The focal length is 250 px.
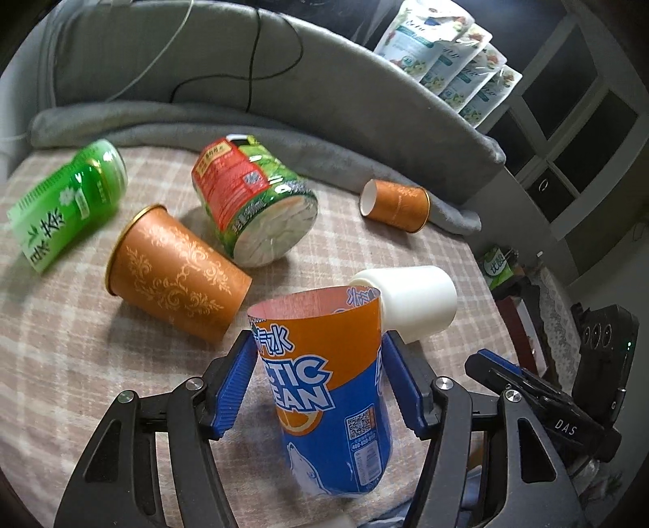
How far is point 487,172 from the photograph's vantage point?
1.352 ft

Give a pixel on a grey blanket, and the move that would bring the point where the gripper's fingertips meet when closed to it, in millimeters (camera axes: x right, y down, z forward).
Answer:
[162,126], offset (-194, -213, 96)

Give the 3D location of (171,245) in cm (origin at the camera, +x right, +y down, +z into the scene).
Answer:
(-8.6, -1.4, 12.7)

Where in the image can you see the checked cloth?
(61, 325)

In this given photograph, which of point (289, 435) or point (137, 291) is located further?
point (137, 291)

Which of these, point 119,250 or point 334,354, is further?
point 119,250

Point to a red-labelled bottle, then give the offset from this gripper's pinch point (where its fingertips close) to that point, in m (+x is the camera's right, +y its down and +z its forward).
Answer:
(252, 203), offset (-0.045, -0.079, 0.028)

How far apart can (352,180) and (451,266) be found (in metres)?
0.22

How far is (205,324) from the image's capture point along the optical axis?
135 millimetres

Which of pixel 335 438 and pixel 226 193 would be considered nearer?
pixel 335 438

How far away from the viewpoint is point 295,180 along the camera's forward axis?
176 mm

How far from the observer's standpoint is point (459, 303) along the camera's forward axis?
1.129 feet

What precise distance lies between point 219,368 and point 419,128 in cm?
41.0

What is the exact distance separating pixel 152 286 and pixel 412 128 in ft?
1.30

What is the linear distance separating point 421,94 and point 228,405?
0.41 metres

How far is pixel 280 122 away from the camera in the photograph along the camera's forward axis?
30.0cm

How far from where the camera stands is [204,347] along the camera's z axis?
0.16 metres

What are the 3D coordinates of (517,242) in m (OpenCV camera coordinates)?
(0.689, -0.097, 0.665)

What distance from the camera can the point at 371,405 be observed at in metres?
0.09

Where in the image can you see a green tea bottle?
[67, 207]

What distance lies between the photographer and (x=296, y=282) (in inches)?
9.18
